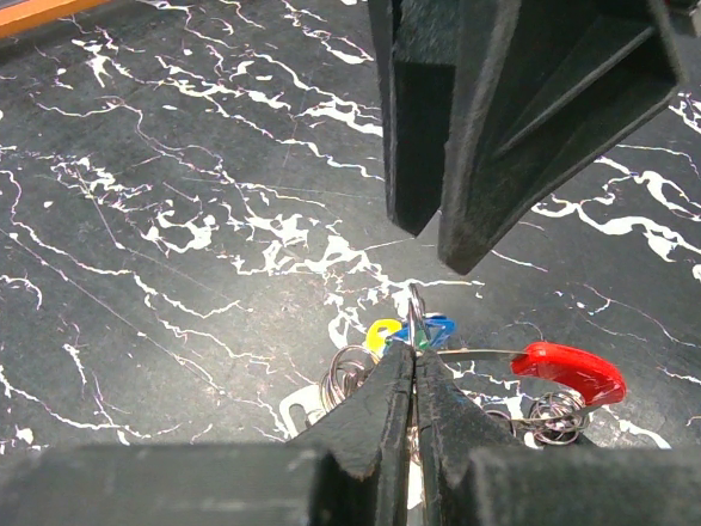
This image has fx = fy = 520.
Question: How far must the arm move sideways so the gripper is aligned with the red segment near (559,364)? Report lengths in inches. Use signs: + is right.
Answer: +1.8

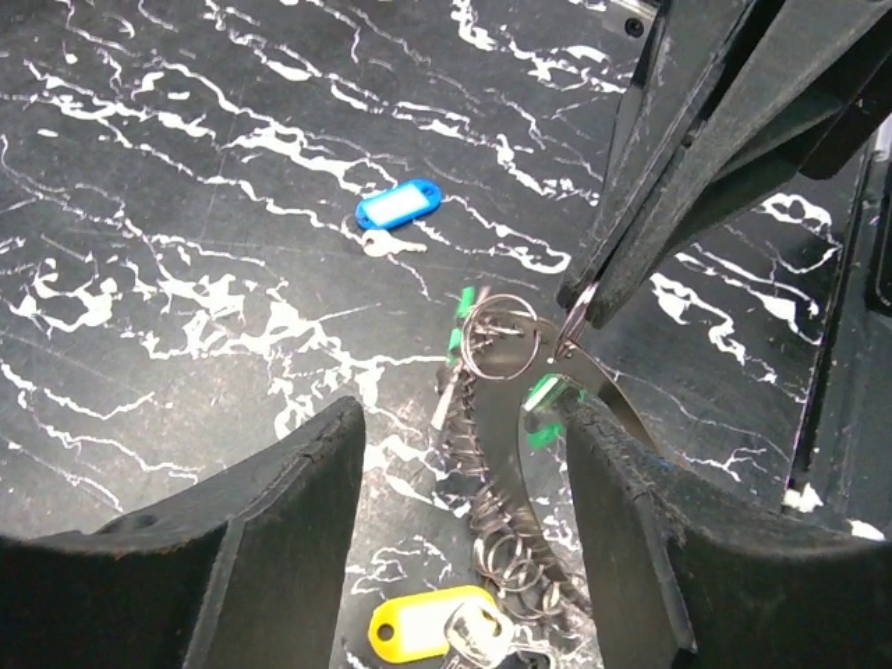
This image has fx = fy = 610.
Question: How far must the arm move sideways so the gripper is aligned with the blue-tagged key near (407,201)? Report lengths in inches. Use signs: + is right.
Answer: -1.3

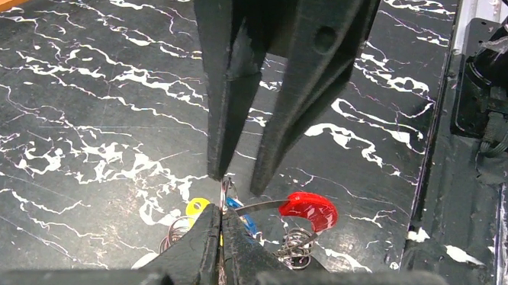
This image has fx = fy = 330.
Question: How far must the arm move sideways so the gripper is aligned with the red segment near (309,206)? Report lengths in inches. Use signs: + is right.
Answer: +1.7

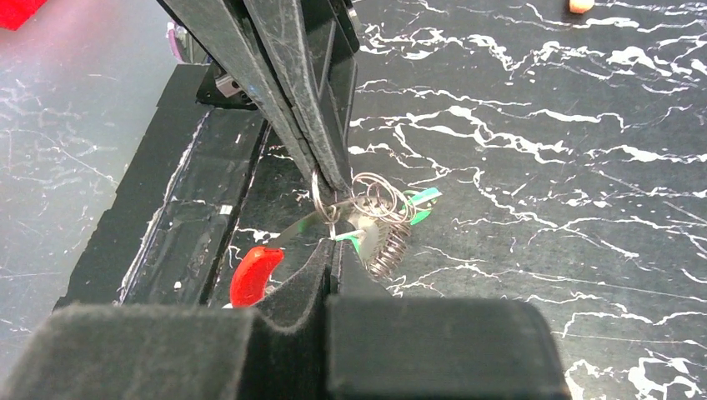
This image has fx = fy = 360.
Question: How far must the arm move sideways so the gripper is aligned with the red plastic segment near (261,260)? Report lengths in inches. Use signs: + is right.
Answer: -1.3

